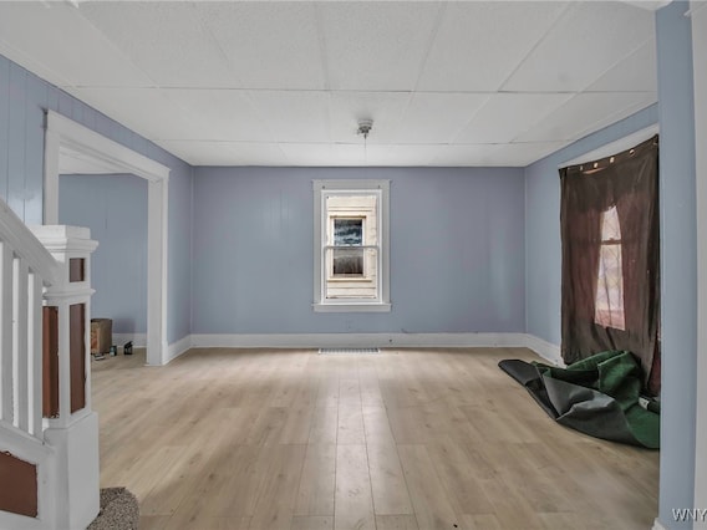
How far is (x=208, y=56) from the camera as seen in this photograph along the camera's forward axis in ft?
7.75

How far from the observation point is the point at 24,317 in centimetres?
126

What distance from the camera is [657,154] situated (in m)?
2.98

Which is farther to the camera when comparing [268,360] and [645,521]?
[268,360]

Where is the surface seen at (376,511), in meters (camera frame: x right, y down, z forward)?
(0.11, 1.19, 1.92)

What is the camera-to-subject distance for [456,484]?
2.16 m

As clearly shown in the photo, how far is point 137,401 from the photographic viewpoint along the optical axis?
3.42 meters

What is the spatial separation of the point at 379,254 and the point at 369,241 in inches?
25.4

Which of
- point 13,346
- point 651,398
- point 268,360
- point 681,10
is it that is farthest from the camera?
point 268,360

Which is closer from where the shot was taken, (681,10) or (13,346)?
(13,346)

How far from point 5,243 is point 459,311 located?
5007mm

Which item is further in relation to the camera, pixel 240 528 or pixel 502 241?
pixel 502 241

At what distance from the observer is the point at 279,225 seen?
5.42 meters

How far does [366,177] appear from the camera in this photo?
542 centimetres

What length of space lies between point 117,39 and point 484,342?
16.6ft

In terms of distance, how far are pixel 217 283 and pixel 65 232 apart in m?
4.09

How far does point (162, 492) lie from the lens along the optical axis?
207 centimetres

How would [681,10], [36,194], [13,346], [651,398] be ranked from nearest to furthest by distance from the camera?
[13,346] < [681,10] < [36,194] < [651,398]

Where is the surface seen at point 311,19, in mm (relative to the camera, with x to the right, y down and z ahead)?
(-212, -1249, 2007)

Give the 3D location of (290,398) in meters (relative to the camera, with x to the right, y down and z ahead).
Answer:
(-0.55, 1.17, 3.46)

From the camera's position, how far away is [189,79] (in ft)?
8.77

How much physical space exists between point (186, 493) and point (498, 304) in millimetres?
4478

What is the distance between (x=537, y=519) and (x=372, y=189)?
167 inches
